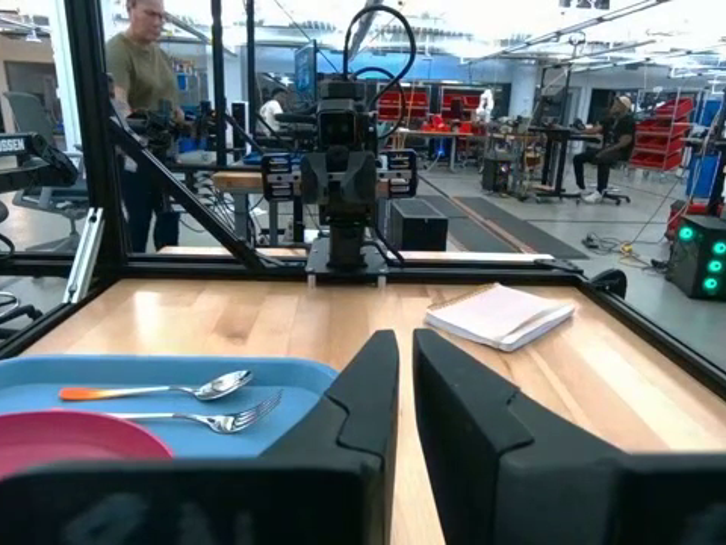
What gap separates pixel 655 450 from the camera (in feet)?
1.292

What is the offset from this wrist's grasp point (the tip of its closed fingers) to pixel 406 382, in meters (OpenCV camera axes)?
(0.032, 0.091, 0.382)

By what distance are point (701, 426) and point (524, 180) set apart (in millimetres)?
5219

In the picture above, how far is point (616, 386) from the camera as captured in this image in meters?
0.489

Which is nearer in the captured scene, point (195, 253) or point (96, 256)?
point (96, 256)

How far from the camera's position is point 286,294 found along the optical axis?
71.4 centimetres

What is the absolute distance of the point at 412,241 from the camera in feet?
8.677

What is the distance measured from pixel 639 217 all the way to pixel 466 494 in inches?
218.51

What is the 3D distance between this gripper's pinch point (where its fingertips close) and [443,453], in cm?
2.9

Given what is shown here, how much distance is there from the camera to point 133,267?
766 millimetres

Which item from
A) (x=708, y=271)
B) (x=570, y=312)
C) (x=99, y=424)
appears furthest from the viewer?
(x=708, y=271)

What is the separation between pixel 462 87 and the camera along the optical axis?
5.093 metres

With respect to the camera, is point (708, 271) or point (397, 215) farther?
point (708, 271)

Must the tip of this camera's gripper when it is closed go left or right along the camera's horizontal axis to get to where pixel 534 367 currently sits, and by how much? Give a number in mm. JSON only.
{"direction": "right", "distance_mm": 174}

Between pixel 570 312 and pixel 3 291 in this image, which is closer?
pixel 570 312

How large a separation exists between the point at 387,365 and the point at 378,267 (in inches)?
27.50

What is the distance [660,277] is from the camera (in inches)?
147.21

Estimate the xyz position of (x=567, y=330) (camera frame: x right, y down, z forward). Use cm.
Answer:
(25.8, 7.3, 61.7)

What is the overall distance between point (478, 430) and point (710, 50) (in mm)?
6154

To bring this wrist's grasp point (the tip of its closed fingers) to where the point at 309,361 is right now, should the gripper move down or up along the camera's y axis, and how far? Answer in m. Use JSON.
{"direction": "down", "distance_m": 0.068}

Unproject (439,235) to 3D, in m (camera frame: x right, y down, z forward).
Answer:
(0.412, -0.200, 2.654)

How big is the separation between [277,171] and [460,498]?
565mm

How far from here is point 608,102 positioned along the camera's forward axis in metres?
5.081

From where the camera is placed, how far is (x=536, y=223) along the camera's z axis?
14.627ft

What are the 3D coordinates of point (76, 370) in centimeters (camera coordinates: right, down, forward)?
(-27.7, 9.4, 47.1)

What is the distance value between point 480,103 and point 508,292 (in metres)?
4.991

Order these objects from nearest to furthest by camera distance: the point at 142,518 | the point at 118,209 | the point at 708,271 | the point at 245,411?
the point at 142,518 < the point at 245,411 < the point at 118,209 < the point at 708,271
